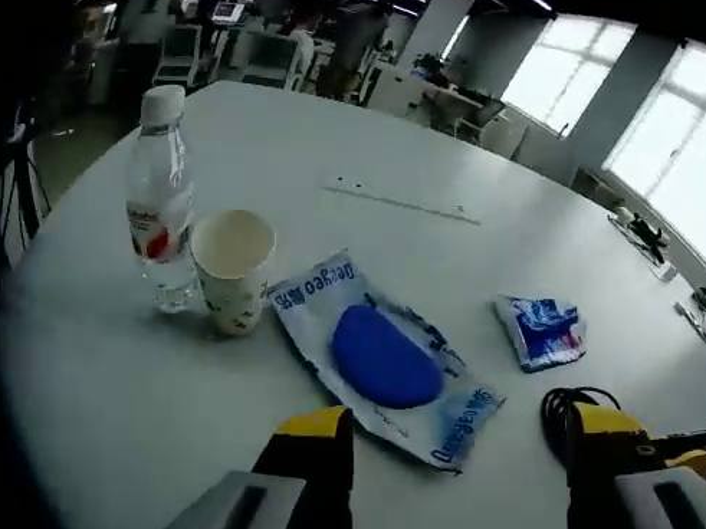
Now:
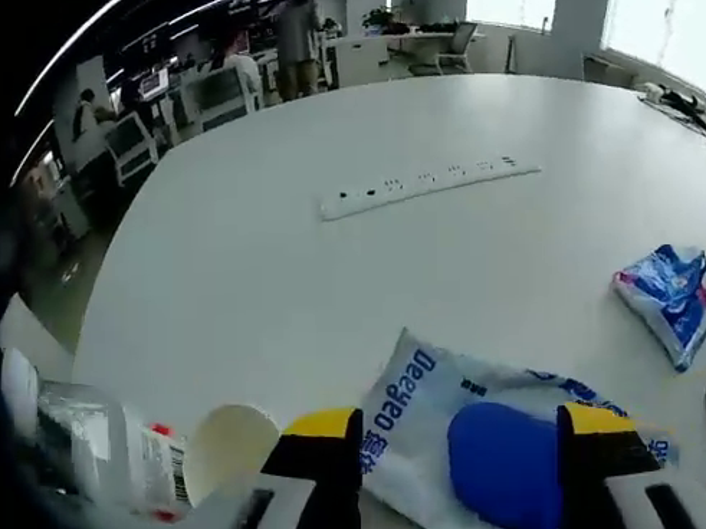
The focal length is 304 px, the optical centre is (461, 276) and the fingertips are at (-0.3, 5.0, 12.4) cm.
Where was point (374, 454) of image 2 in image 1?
[294, 302]
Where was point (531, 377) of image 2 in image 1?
[408, 312]
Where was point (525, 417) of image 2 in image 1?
[397, 331]
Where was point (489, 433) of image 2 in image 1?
[367, 325]
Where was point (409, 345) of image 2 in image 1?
[344, 258]
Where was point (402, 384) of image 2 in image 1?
[331, 273]
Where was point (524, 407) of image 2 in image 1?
[398, 326]
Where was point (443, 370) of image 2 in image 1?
[357, 282]
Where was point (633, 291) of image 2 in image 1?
[504, 303]
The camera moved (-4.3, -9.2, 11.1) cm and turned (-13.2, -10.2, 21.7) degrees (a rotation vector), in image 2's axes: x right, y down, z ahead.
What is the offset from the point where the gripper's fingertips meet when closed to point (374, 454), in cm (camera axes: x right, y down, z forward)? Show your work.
In image 1: (294, 302)
Lens distortion: too large to triangulate
Depth by eye ≈ 14.7 cm
Right of the camera ≈ -4.9 cm
Down from the camera ≈ 10.2 cm
From the fingertips = (right, down, depth) - fingertips = (-4.9, 10.2, 14.7) - (-0.3, 5.0, 12.4) = (-4.6, 5.2, 2.3) cm
Is that point where the fingertips would close? no
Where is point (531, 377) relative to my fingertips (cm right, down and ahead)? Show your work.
In image 1: (408, 312)
Lens distortion: small
Corrected for the turn = (408, 312) rotated by (13.2, 10.2, -21.7) degrees = (465, 250)
Shift in y = 250 - 377 = -127 px
Pixels from centre = 250 - 276 = -26 px
Depth = (focal length × move down - pixels from centre × move ahead) / shift = (304 × (-9.2) - (-26) × 11.1) / (-127) = (-2796.8 - (-288.6)) / (-127) = -2508.2 / (-127) = 19.7 cm
Right of the camera ≈ 4.9 cm
Down from the camera ≈ 7.0 cm
From the fingertips = (right, down, depth) - fingertips = (4.9, 7.0, 19.7) - (-0.3, 5.0, 12.4) = (5.2, 2.0, 7.3) cm
Is that point where the fingertips would close? no
